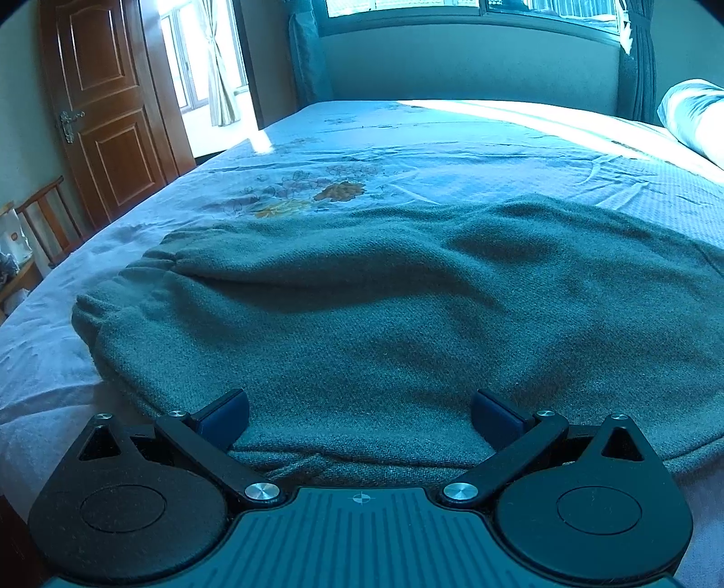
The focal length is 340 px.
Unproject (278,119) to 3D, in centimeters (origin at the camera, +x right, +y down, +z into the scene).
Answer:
(-47.1, -109.3, 163.4)

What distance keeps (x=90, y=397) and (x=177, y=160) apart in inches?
96.43

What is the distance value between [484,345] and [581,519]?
4.72 inches

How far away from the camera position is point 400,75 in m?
1.37

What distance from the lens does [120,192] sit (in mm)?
1589

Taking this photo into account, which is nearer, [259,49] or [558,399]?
[558,399]

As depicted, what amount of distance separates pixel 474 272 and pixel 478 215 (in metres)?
0.07

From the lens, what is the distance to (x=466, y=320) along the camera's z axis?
0.17 m

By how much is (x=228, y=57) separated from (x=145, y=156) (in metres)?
1.94

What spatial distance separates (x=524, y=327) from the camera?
0.538 ft

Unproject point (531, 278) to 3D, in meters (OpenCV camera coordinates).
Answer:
(0.104, -0.022, 0.189)

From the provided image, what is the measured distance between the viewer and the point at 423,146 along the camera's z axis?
1.602 ft

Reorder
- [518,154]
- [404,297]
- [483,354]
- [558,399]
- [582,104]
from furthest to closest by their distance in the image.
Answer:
[582,104]
[518,154]
[404,297]
[483,354]
[558,399]

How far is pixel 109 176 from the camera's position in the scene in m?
1.49

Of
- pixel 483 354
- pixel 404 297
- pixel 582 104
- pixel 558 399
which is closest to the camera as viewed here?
pixel 558 399

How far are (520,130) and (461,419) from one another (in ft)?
2.15

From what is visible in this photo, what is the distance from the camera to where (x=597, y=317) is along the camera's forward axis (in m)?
0.16

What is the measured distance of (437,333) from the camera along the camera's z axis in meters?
0.17

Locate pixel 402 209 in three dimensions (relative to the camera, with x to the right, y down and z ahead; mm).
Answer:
(33, -86, 267)

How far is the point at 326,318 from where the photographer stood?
0.620ft

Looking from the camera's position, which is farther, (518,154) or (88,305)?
(518,154)

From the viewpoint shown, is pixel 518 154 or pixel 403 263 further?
pixel 518 154

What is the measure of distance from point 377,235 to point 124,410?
0.20 m
